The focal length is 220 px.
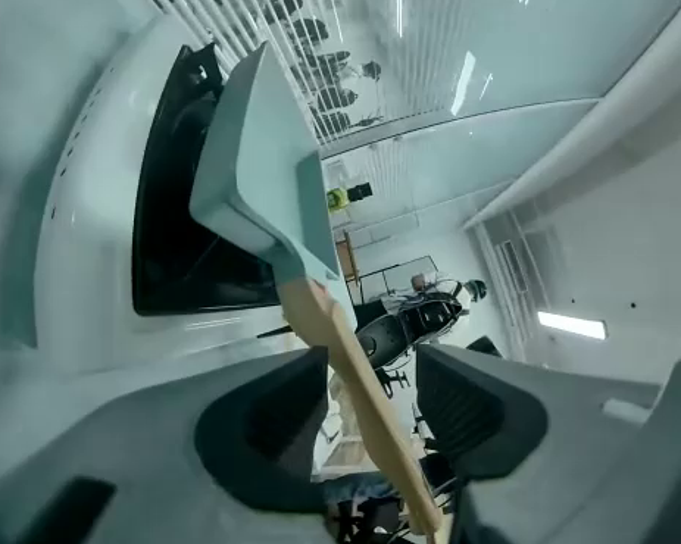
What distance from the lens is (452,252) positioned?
3.578 metres

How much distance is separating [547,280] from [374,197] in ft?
10.678

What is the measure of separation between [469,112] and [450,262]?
3.328 metres

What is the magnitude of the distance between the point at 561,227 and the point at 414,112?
9.564ft

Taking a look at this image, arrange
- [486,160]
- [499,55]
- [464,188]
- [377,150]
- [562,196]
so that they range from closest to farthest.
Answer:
[499,55] → [377,150] → [486,160] → [464,188] → [562,196]

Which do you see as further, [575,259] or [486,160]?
[575,259]

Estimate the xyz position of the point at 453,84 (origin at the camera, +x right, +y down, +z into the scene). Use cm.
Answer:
(34.0, -58.6, 49.0)

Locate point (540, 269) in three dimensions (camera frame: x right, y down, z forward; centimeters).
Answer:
(308.9, 6.3, 266.0)

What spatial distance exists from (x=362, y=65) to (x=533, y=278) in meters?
3.770

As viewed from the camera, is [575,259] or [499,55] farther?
[575,259]

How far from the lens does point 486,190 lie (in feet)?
5.367

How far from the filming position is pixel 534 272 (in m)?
2.612

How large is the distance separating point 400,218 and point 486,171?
0.844 metres

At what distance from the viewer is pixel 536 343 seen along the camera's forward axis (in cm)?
293.8

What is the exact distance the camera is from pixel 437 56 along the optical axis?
395mm

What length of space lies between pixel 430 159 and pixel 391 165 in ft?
0.680

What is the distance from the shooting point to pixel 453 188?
1.426 m

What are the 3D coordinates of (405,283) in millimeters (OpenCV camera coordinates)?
(1045, 194, 3532)

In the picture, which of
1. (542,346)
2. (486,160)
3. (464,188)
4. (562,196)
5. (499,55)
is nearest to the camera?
(499,55)

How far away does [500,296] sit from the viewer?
3231 millimetres

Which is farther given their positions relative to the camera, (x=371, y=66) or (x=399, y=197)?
(x=399, y=197)

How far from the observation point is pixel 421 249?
145.29 inches

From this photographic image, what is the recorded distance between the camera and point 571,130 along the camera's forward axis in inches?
28.60
